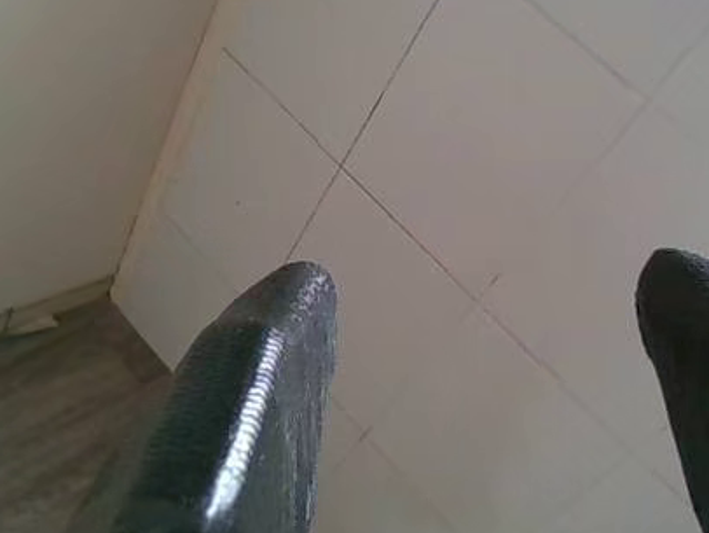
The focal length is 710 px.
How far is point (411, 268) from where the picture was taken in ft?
2.316

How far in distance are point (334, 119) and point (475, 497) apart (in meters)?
0.422

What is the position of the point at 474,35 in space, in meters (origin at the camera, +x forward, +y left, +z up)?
(0.585, -0.102, 0.196)

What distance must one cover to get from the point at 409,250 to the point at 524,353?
0.150 m

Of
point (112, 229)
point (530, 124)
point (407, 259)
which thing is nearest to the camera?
point (530, 124)

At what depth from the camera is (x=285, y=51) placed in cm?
72.8

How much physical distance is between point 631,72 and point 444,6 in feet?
0.571

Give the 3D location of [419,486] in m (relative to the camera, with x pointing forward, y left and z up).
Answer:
(0.793, -0.075, -0.244)

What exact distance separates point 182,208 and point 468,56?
441mm

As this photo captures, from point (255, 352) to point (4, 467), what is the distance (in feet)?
2.957

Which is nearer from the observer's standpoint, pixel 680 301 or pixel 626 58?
pixel 680 301

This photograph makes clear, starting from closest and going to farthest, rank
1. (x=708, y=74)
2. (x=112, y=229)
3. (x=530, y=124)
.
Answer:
(x=708, y=74)
(x=530, y=124)
(x=112, y=229)

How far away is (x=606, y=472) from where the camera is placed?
639mm

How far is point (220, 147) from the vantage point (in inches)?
32.49

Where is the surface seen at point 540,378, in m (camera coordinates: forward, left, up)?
(0.652, -0.175, -0.104)

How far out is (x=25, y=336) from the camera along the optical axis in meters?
0.956

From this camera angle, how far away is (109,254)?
0.965m

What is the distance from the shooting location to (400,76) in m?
0.646

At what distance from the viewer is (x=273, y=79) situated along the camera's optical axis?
0.750 metres

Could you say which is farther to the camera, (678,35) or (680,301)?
(678,35)

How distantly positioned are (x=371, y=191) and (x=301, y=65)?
5.81 inches

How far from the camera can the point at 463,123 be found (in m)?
0.617

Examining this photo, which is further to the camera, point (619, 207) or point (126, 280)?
point (126, 280)
